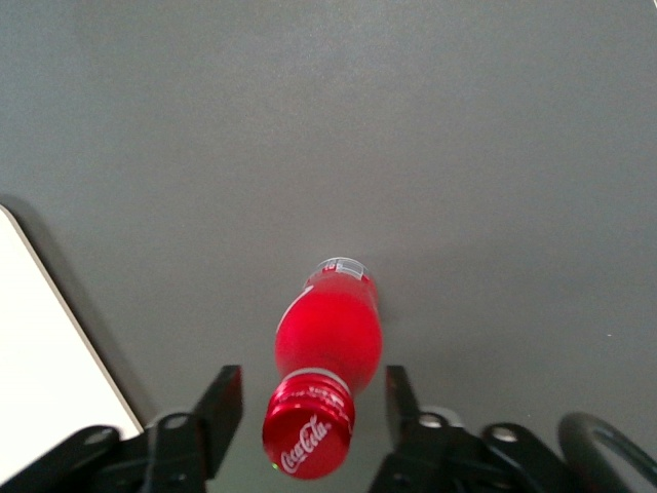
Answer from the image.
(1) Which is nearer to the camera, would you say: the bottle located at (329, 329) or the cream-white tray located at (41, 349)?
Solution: The bottle.
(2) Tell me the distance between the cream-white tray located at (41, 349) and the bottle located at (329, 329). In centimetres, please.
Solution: 27.9 cm.
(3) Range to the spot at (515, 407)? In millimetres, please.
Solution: 299 mm.
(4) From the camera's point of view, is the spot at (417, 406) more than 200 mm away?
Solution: No.
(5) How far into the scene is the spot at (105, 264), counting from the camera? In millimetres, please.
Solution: 301 mm.
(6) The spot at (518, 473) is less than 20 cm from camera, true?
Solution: Yes.
